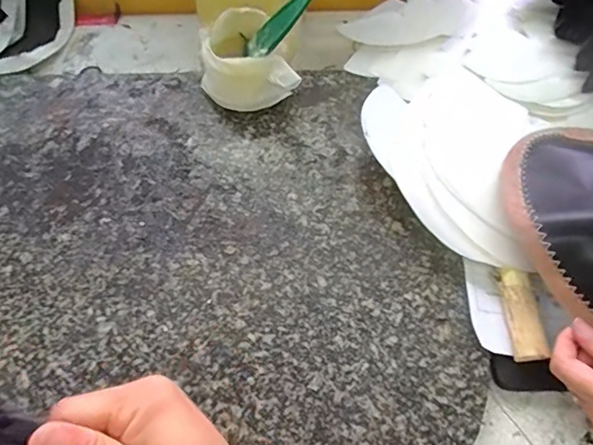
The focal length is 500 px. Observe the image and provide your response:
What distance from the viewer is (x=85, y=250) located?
423 millimetres

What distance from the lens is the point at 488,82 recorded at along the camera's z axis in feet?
1.57

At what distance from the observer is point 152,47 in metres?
0.57

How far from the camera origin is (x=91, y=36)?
594 millimetres

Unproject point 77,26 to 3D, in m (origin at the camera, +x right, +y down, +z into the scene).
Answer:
(-0.261, -0.233, 0.597)

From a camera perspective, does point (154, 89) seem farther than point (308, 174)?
Yes

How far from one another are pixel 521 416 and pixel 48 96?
52.3 cm

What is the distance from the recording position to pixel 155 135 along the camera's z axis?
484 millimetres

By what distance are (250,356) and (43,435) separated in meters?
0.19

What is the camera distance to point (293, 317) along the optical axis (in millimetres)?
387

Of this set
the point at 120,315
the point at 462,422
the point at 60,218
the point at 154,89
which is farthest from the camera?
the point at 154,89

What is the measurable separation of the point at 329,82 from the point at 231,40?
0.11 metres

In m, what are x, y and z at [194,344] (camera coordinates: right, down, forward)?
(-0.077, 0.093, 0.379)

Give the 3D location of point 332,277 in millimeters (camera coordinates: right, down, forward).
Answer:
(29, 45, 403)

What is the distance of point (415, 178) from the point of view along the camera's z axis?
1.382ft

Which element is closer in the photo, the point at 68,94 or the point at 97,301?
the point at 97,301

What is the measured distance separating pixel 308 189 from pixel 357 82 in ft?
0.45

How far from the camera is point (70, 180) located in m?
0.46

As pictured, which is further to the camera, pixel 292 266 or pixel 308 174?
pixel 308 174

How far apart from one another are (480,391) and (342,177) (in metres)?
0.21

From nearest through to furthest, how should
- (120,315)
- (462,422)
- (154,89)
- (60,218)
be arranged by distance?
(462,422) < (120,315) < (60,218) < (154,89)

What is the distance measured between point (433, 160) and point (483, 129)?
59mm

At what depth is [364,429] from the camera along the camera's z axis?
0.34m
